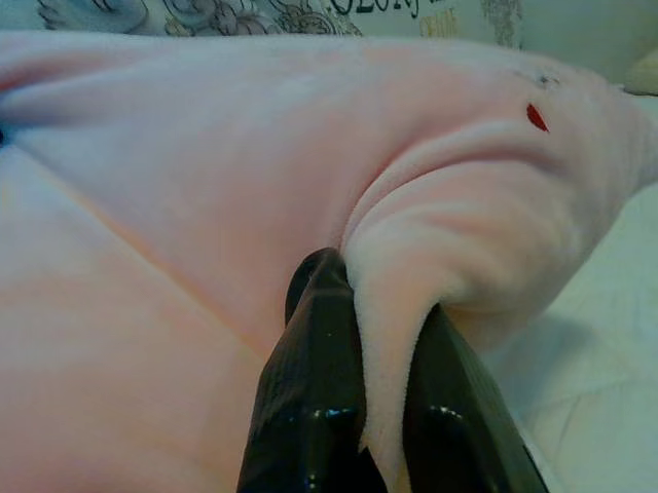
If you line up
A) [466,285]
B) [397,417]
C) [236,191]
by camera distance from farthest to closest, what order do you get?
[236,191]
[466,285]
[397,417]

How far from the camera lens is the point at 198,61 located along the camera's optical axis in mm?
135

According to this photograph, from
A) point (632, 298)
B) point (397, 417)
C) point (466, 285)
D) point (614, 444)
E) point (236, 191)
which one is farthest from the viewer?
point (632, 298)

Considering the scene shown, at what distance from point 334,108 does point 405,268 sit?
6.7 cm

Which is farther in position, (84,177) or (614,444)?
(614,444)

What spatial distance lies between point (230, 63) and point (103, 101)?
44mm

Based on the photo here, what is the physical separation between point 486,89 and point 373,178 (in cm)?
4.6

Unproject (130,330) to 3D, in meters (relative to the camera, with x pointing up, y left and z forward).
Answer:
(-0.021, 0.049, 0.102)

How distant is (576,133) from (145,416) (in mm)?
143

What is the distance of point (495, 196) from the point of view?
0.10m

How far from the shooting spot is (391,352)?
0.06 meters

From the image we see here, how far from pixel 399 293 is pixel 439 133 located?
0.07 meters

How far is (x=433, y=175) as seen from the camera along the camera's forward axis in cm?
10.5

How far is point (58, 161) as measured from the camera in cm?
13.7

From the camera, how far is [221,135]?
0.12m

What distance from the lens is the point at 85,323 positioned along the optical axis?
10.3cm

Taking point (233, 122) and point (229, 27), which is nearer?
point (233, 122)

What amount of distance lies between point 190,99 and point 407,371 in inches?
4.28

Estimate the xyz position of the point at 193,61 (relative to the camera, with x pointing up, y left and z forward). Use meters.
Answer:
(0.060, 0.044, 0.135)

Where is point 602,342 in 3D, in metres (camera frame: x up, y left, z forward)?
(-0.079, -0.220, 0.336)

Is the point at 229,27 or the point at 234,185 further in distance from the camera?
the point at 229,27

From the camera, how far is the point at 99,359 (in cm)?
9.6

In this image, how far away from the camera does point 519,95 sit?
124 millimetres
